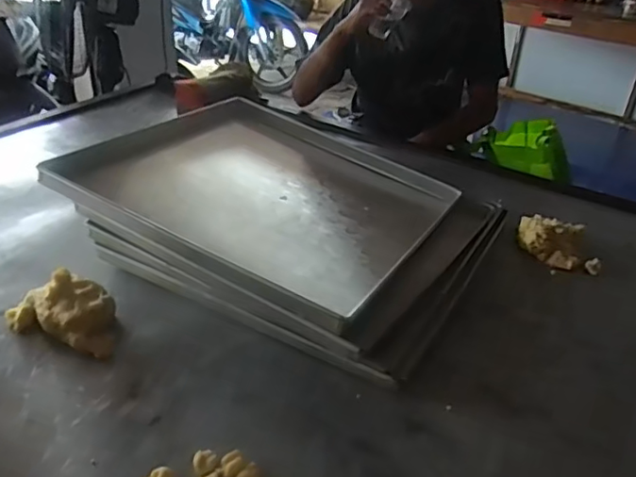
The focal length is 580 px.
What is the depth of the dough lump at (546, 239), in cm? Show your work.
Edges: (517, 230), (582, 245)
Real span: about 11.1 cm
Span in the image = sqrt((582 - 517)^2 + (245 - 230)^2) = 67 px
Distance = focal length * real span / span in the image = 580 * 11.1 / 67 = 96.1 cm
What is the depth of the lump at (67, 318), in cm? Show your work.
Edges: (6, 310), (114, 345)
Real span: about 14.7 cm
Span in the image = sqrt((114 - 6)^2 + (345 - 310)^2) = 114 px
Distance = focal length * real span / span in the image = 580 * 14.7 / 114 = 74.8 cm
